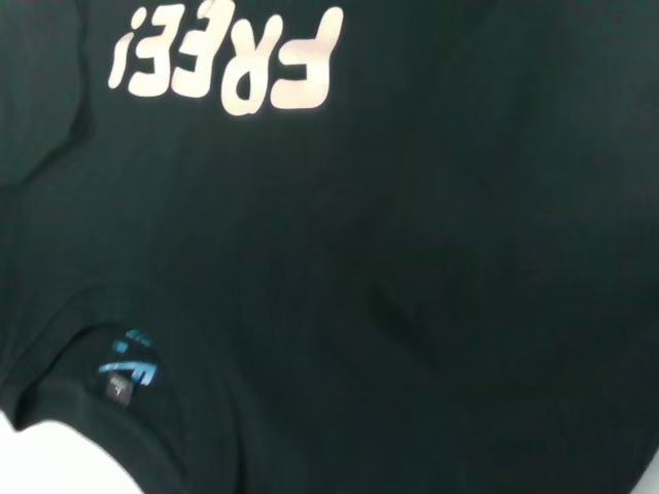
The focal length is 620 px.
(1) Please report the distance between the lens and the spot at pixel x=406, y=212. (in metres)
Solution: 0.239 m
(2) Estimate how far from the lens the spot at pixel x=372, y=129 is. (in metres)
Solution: 0.255 m
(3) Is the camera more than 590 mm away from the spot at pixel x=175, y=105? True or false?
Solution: false
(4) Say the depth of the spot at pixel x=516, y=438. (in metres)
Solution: 0.200 m
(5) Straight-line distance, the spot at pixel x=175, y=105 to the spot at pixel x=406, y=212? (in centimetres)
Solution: 16.3 cm
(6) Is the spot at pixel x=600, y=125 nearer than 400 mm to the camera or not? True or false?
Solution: true
